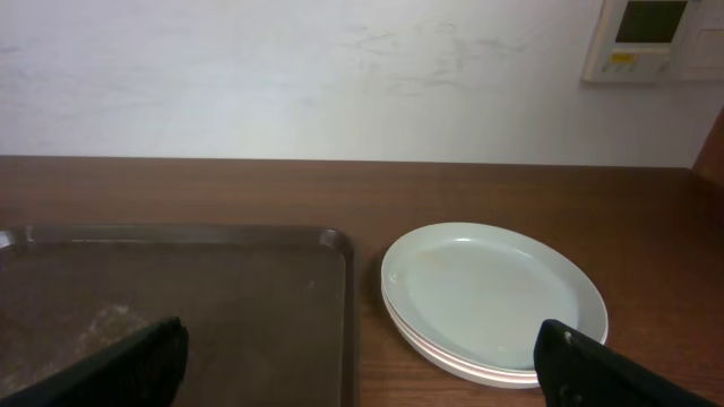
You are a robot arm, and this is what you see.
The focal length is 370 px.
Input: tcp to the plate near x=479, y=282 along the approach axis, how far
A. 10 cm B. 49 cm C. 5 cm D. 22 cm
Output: D
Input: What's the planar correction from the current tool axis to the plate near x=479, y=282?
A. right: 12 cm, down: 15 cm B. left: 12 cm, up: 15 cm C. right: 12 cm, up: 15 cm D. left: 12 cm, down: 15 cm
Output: A
